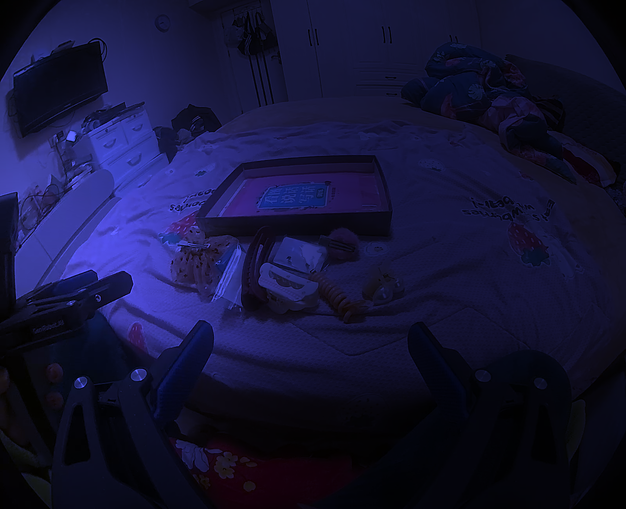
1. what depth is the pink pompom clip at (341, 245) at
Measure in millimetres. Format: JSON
{"answer_mm": 291}
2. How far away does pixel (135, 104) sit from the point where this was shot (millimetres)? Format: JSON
{"answer_mm": 1055}
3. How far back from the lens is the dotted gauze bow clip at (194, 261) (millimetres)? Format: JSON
{"answer_mm": 287}
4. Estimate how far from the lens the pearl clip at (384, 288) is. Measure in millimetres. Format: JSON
{"answer_mm": 238}
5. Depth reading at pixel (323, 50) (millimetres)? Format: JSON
{"answer_mm": 1902}
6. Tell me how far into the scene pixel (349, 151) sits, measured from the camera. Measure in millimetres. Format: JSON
{"answer_mm": 550}
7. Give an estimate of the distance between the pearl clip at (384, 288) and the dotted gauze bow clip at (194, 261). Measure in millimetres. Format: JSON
{"answer_mm": 234}
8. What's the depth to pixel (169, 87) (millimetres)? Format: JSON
{"answer_mm": 1683}
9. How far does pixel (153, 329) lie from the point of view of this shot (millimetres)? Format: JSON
{"answer_mm": 253}
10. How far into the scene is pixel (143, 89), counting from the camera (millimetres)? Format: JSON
{"answer_mm": 1359}
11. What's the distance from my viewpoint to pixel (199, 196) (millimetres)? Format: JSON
{"answer_mm": 483}
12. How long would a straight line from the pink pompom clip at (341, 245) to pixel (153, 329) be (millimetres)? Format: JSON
{"answer_mm": 266}
